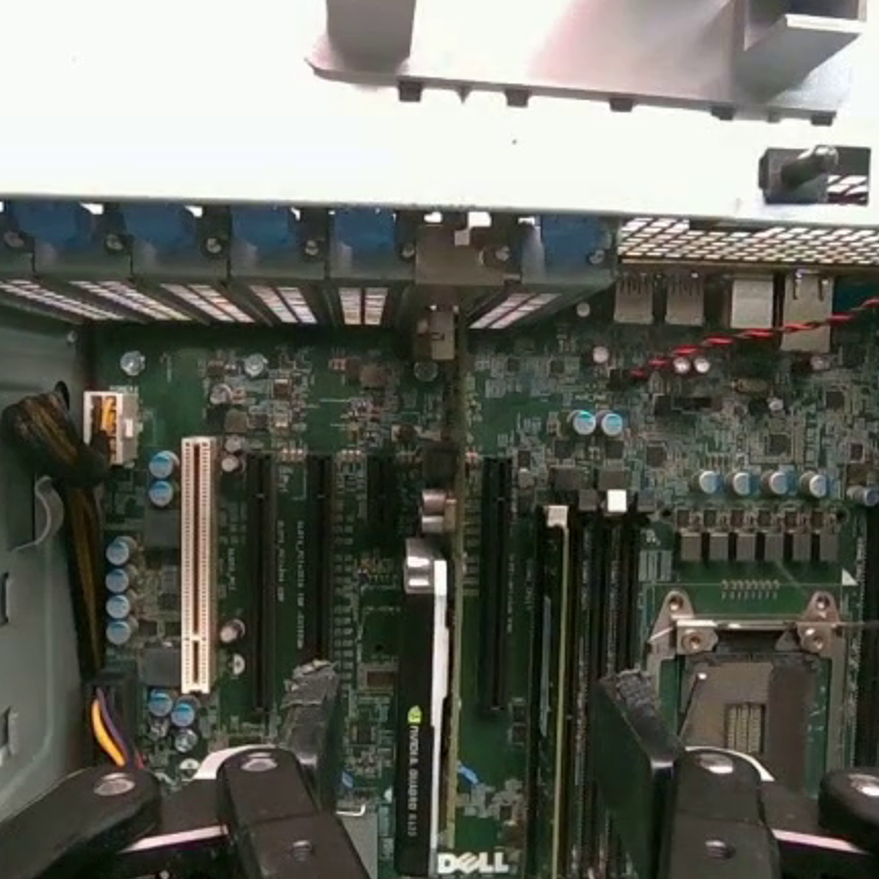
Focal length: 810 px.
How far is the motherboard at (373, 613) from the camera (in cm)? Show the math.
Real size ≈ 27.3 cm
Endpoints: (107, 631), (864, 581)
Size in pixels = √((864 − 107)² + (631 − 581)²) = 759 px
Depth = focal length × real size / size in pixels = 810 × 27.3 / 759 = 29.1 cm
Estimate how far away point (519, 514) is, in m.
0.287
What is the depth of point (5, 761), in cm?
22.1
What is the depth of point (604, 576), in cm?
28.6
